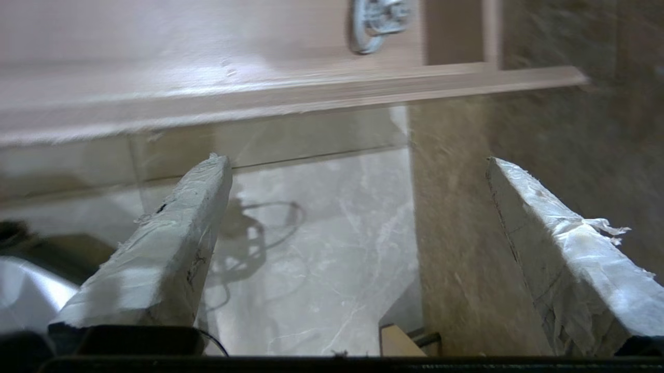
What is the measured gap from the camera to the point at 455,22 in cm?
41.0

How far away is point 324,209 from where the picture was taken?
722 millimetres

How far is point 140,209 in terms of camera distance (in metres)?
0.609

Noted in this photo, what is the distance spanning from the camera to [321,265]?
0.745m

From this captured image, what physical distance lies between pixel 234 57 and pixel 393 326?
70.3 cm

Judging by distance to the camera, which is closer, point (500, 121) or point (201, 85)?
point (201, 85)

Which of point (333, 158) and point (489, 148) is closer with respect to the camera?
point (489, 148)

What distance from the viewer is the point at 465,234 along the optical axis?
0.647m

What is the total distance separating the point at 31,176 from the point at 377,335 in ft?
2.532

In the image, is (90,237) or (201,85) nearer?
(201,85)

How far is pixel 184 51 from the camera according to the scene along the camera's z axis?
37.6 cm

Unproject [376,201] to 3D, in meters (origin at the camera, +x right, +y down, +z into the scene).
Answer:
(0.095, 0.029, 0.761)

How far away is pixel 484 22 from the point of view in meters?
0.370

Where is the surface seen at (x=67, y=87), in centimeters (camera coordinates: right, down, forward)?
(-28.0, -10.6, 34.5)

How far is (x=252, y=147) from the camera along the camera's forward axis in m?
0.658

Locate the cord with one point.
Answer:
[378, 20]

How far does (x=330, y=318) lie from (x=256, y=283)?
20.1cm

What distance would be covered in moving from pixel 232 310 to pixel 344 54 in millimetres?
552
